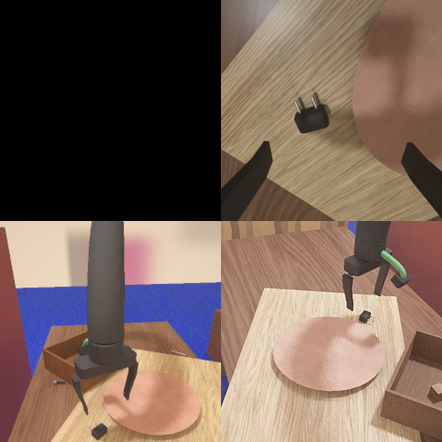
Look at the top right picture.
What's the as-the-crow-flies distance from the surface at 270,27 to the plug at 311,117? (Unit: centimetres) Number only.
9
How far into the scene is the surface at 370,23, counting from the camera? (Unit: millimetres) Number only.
148
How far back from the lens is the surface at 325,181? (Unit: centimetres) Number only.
24
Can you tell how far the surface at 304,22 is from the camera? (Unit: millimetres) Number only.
145
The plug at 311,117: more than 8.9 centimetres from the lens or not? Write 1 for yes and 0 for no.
1
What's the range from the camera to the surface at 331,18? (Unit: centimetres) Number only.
14
